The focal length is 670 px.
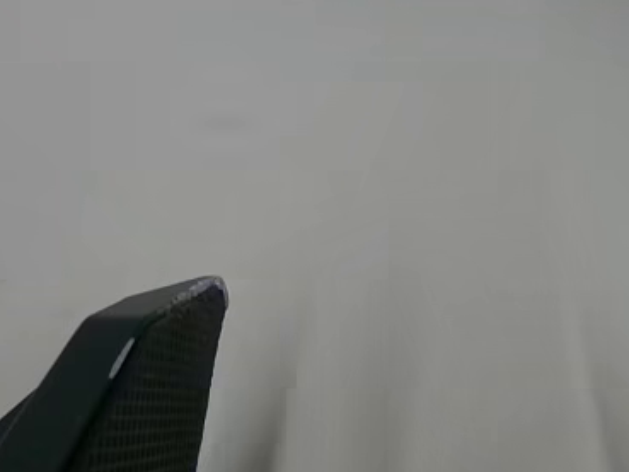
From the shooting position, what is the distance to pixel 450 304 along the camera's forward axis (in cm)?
15.0

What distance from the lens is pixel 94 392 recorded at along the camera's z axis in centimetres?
6.6

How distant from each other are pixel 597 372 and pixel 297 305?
0.218 feet

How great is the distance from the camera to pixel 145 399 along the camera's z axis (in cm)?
7.3

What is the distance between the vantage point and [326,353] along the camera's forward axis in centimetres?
13.9

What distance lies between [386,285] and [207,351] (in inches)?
2.40

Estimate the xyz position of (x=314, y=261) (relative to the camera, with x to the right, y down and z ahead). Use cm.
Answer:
(0.0, 0.6, 15.6)

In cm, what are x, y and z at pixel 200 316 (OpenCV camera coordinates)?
(-1.6, 1.1, 9.7)

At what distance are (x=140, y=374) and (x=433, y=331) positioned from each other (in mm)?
85

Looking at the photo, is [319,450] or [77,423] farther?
[319,450]

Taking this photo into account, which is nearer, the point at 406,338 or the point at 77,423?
the point at 77,423

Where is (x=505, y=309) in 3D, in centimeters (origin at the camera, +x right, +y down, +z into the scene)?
(4.4, 1.7, 15.0)

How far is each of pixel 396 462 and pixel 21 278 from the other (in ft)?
0.282

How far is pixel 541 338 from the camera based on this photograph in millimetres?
145

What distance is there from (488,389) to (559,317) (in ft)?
0.090

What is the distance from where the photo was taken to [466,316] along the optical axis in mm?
148

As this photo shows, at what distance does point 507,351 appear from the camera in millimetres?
142

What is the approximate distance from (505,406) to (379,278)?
0.133 ft

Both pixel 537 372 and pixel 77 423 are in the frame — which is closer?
pixel 77 423

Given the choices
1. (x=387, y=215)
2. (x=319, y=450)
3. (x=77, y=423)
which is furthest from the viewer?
(x=387, y=215)

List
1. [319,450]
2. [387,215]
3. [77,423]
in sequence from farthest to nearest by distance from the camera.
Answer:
[387,215] > [319,450] > [77,423]

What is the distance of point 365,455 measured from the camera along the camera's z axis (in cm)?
12.4

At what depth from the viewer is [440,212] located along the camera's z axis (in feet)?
0.559
